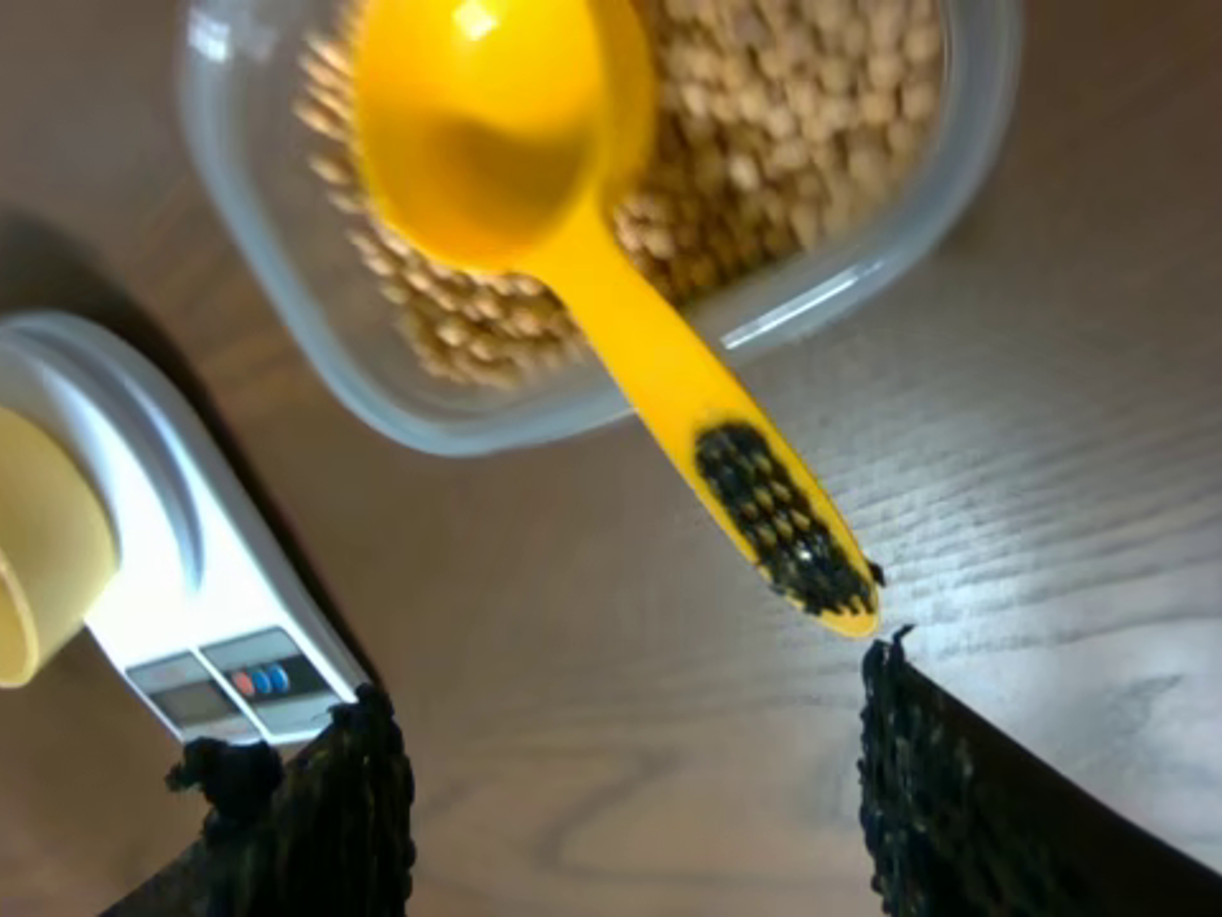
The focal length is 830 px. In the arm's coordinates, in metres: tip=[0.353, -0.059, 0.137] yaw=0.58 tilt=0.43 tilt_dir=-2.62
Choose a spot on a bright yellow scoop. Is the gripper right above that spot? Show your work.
Bright yellow scoop: pixel (502, 85)
Going straight down, the gripper lands at: (768, 505)
Offset right in the picture ≈ -0.071 m
Offset up in the picture ≈ 0.073 m
Picture right, in the arm's axes = (cos(yaw), sin(yaw)) = (cos(0.58), sin(0.58)) = (0.836, 0.548)
Picture up, in the arm's axes = (-sin(yaw), cos(yaw)) = (-0.548, 0.836)
Move = offset right · picture right + offset up · picture up = -0.071 · (0.836, 0.548) + 0.073 · (-0.548, 0.836) = (-0.099, 0.022) m
Goal = tip + move = (0.353, -0.059) + (-0.099, 0.022) = (0.254, -0.037) m
Length of the move = √((-0.099)² + 0.022²) = 0.101 m
Lined up (within 0.02 m)? 0.101 ≥ 0.02, so no
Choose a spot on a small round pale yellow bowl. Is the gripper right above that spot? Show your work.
Small round pale yellow bowl: pixel (11, 508)
Going straight down, the gripper lands at: (768, 505)
Offset right in the picture ≈ -0.271 m
Offset up in the picture ≈ -0.064 m
Picture right, in the arm's axes = (cos(yaw), sin(yaw)) = (cos(0.58), sin(0.58)) = (0.836, 0.548)
Picture up, in the arm's axes = (-sin(yaw), cos(yaw)) = (-0.548, 0.836)
Move = offset right · picture right + offset up · picture up = -0.271 · (0.836, 0.548) + (-0.064) · (-0.548, 0.836) = (-0.191, -0.202) m
Goal = tip + move = (0.353, -0.059) + (-0.191, -0.202) = (0.162, -0.261) m
Length of the move = √((-0.191)² + (-0.202)²) = 0.278 m
Lined up (within 0.02 m)? 0.278 ≥ 0.02, so no
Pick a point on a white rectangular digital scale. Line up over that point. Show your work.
White rectangular digital scale: pixel (210, 625)
Going straight down, the gripper lands at: (768, 505)
Offset right in the picture ≈ -0.255 m
Offset up in the picture ≈ -0.143 m
Picture right, in the arm's axes = (cos(yaw), sin(yaw)) = (cos(0.58), sin(0.58)) = (0.836, 0.548)
Picture up, in the arm's axes = (-sin(yaw), cos(yaw)) = (-0.548, 0.836)
Move = offset right · picture right + offset up · picture up = -0.255 · (0.836, 0.548) + (-0.143) · (-0.548, 0.836) = (-0.135, -0.259) m
Goal = tip + move = (0.353, -0.059) + (-0.135, -0.259) = (0.218, -0.318) m
Length of the move = √((-0.135)² + (-0.259)²) = 0.292 m
Lined up before moving (within 0.02 m)? 0.292 ≥ 0.02, so no
